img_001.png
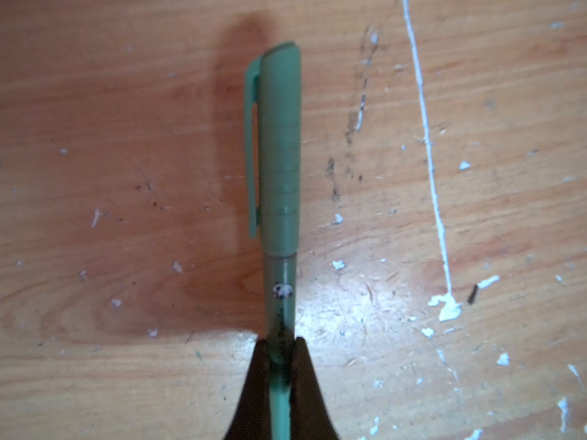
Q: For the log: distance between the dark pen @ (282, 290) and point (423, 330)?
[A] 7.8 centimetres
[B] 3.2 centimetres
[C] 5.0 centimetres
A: [A]
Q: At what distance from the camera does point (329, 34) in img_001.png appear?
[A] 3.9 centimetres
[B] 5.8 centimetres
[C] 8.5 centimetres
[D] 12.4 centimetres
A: [C]
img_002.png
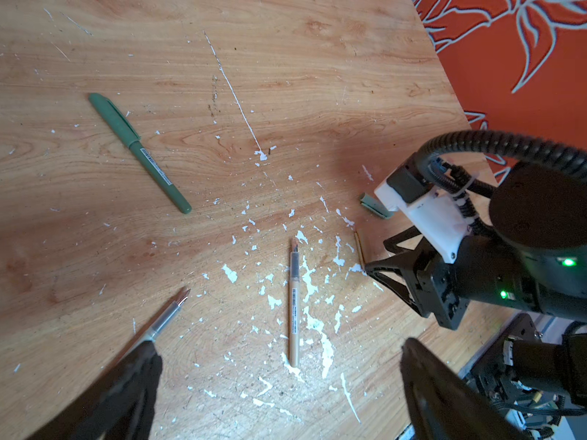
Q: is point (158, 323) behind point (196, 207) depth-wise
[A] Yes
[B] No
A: [B]
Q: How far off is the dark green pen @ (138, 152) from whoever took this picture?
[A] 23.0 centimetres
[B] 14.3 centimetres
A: [A]
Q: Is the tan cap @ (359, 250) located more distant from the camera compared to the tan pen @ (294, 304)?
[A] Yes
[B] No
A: [A]
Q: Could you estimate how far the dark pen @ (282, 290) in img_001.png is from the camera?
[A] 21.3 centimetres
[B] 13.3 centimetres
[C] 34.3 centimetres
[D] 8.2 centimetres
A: [D]
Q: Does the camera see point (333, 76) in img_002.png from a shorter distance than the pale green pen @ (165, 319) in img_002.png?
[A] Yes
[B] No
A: [B]
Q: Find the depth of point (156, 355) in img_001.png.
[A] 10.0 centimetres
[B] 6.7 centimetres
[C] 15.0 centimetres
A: [A]
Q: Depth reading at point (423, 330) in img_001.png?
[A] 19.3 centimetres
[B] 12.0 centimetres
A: [B]
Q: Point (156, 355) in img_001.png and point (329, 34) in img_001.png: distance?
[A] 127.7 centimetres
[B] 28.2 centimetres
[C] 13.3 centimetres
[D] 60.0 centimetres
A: [C]
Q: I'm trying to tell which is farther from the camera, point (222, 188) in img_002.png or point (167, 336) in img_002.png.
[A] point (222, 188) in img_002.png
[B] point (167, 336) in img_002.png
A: [A]
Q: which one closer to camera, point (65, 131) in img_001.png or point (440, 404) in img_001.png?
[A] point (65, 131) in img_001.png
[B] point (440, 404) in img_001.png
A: [A]
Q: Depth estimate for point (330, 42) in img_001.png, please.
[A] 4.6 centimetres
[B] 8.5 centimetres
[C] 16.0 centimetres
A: [B]
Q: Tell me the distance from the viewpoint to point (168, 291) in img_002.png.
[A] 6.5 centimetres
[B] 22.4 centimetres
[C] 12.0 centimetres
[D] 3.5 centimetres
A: [B]
